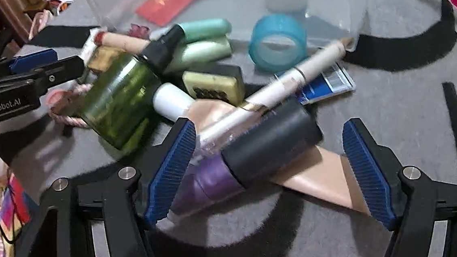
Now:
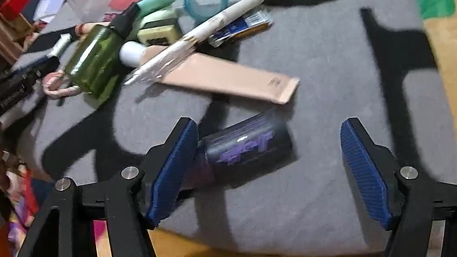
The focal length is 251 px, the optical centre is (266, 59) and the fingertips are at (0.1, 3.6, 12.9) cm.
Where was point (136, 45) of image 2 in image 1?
[178, 93]
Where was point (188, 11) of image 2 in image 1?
[251, 53]
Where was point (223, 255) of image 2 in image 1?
out of view
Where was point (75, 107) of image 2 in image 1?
[88, 146]
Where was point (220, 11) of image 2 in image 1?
[295, 63]
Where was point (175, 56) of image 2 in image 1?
[240, 128]
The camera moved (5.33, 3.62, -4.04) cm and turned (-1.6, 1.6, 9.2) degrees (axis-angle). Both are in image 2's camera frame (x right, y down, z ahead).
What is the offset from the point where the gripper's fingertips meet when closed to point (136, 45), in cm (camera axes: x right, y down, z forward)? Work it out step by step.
Same point in image 1: (178, 93)
Lens distortion: large, but it mostly cancels out here
With the camera's turn undone = (178, 93) rotated by (1.6, -1.6, -9.2) degrees = (177, 100)
Parallax in y = 100 - 45 = 55 px
Pixels from centre = 100 - 59 = 41 px
Depth = (focal length × move down - pixels from centre × move ahead) / parallax = (251 × 3.62 - 41 × (-4.04)) / 55 = (908.62 - (-165.64)) / 55 = 1074.26 / 55 = 19.5 cm
Right of the camera ≈ -11.2 cm
Down from the camera ≈ -1.2 cm
Offset = (right, down, depth) - fingertips = (-11.2, -1.2, 19.5) - (0.1, 3.6, 12.9) = (-11.3, -4.8, 6.6) cm
If I closed now, would that point be between the fingertips? no
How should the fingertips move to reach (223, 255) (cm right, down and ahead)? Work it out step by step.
Same point in image 1: out of view, so can't triangulate
Depth ≈ 11.6 cm
Right of the camera ≈ -2.6 cm
Down from the camera ≈ 11.9 cm
Offset = (right, down, depth) - fingertips = (-2.6, 11.9, 11.6) - (0.1, 3.6, 12.9) = (-2.7, 8.3, -1.3) cm
If I closed now, would that point be between the fingertips? no
